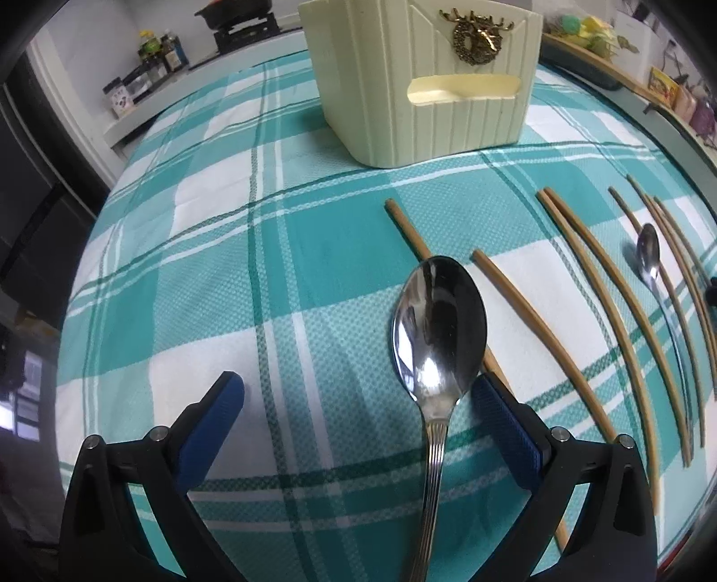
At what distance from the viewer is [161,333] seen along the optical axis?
14.0 cm

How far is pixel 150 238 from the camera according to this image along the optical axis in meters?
0.18

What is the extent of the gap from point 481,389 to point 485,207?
0.11 meters

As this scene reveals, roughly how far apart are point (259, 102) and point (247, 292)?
0.972ft

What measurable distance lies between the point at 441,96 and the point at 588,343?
0.16 m

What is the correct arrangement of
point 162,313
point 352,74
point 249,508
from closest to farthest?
point 249,508, point 352,74, point 162,313

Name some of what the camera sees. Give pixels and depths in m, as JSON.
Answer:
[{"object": "large spoon", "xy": [437, 358], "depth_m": 0.106}]

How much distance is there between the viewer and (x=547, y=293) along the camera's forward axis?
11.9 centimetres

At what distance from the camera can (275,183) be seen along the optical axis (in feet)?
0.61

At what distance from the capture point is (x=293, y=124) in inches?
8.98

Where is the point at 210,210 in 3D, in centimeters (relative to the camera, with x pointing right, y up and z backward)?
(-11.2, 6.6, -18.4)

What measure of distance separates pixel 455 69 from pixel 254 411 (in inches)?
8.51

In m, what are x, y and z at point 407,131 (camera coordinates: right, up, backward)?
(0.032, 0.104, -0.151)

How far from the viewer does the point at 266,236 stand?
161 millimetres

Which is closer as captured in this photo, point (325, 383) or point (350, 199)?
point (325, 383)

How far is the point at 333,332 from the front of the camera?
12.7 cm

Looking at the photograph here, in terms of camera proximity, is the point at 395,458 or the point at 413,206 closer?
the point at 395,458

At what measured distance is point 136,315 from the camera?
15.0 cm
